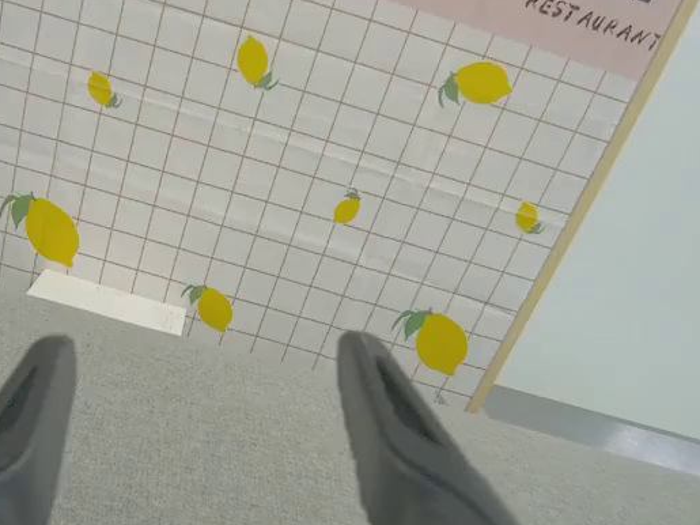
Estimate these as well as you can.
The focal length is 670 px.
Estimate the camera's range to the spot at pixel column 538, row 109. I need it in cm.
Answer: That's 92.5 centimetres.
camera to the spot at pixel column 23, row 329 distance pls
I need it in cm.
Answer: It's roughly 37.6 centimetres from the lens.
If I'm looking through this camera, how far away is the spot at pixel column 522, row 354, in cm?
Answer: About 126.4 centimetres from the camera.
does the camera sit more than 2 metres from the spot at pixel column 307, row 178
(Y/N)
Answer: N.
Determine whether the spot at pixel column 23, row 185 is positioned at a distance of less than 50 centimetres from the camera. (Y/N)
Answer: N.
